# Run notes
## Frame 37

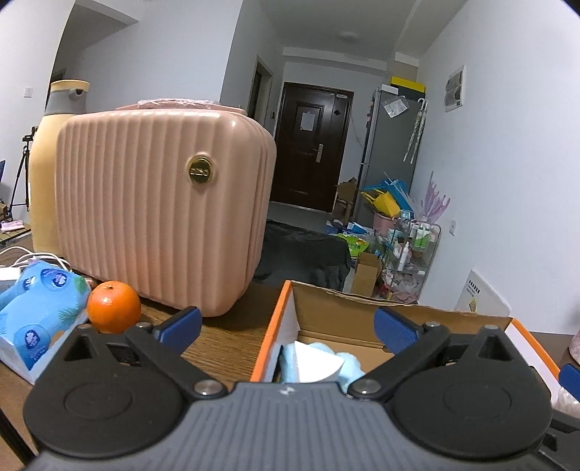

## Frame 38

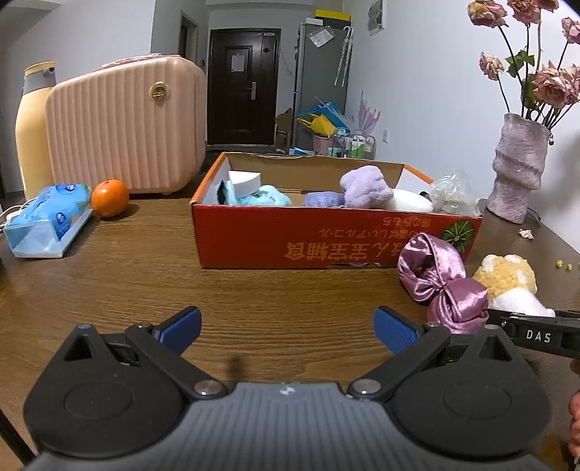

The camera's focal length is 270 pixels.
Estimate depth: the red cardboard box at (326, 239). Around 0.26 m
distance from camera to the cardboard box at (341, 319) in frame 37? Around 0.31 m
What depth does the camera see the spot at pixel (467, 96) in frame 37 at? Around 1.38 m
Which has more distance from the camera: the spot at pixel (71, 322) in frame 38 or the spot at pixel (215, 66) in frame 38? The spot at pixel (215, 66) in frame 38
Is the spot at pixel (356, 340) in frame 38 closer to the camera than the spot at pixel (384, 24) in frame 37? Yes
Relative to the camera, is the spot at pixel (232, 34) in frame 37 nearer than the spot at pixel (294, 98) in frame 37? Yes
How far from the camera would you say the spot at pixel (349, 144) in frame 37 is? Around 4.25 m
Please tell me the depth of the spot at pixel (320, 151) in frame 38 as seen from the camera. Around 2.59 m
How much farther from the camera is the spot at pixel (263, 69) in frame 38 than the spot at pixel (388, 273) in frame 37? 1.92 m
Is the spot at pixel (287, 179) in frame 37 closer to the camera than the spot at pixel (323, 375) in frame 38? No
